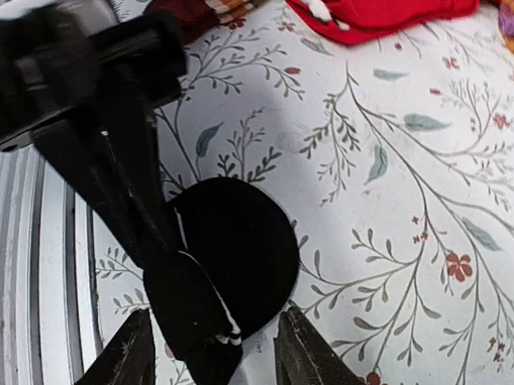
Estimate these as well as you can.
From the wrist camera, does the black socks at (239, 246) show up left or right of the gripper? Tell me briefly. Right, that's it.
Report fingertip-to-cuff at (224, 322) range. Give it in centimetres. Answer in a sentence. I'd put it at 4.1 cm.
Would a 15 cm advance of the TCP along its approach vector fall short of the black socks at (239, 246)? Return a boolean. false
